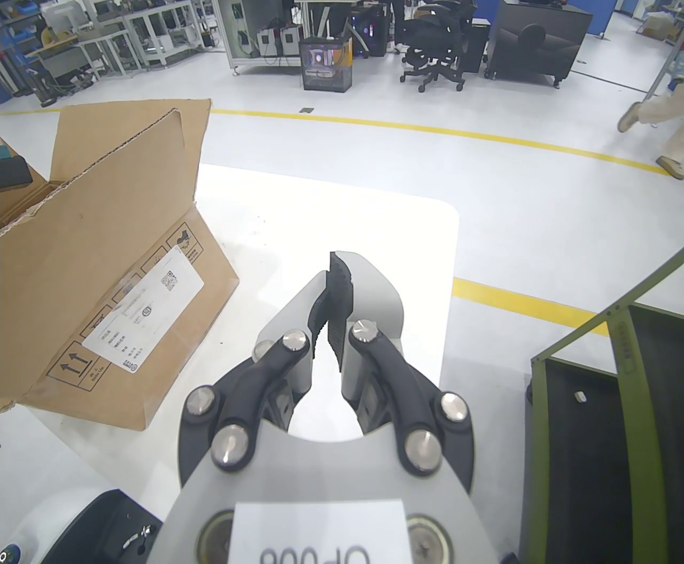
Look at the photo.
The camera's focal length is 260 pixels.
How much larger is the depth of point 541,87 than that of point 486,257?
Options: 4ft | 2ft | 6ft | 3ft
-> 4ft
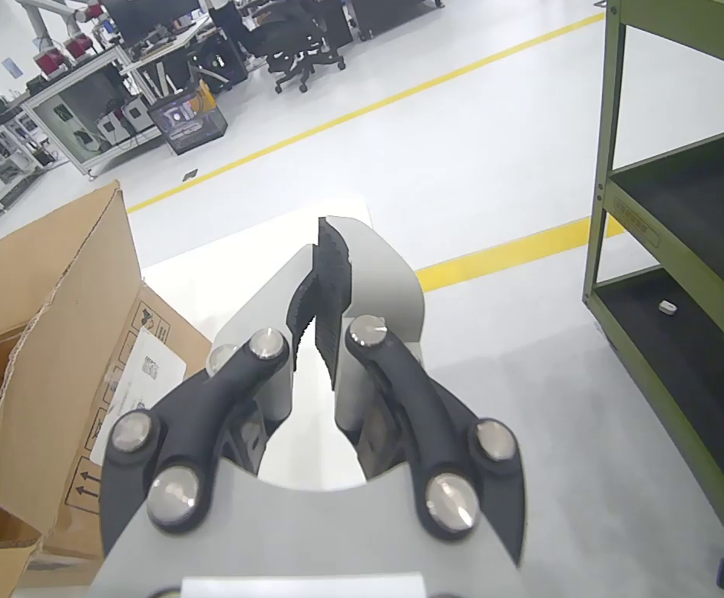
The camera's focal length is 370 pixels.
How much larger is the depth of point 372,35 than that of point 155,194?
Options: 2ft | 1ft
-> 1ft
